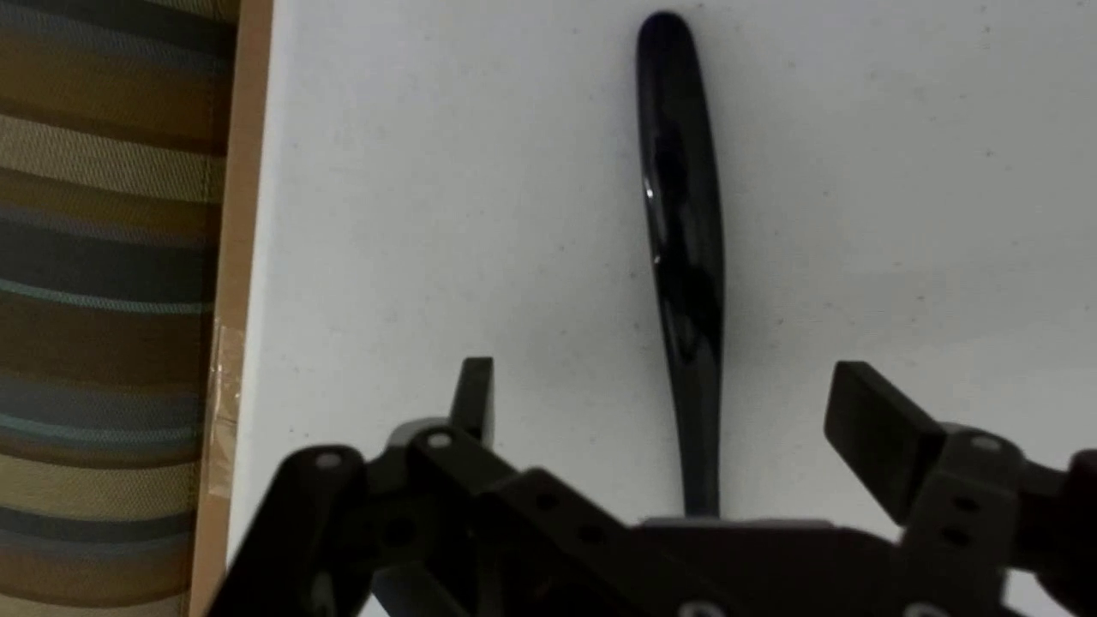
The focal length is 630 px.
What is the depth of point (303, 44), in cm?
15.3
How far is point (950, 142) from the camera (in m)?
0.164
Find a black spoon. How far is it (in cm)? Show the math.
Pixel: (675, 135)
Opposite edges: (653, 268), (723, 260)
Size in the image = √((723 - 653)² + (268 - 260)²) = 70 px
Real size ≈ 1.8 cm
Distance = focal length × real size / size in the image = 630 × 1.8 / 70 = 16.2 cm
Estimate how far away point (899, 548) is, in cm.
8.0
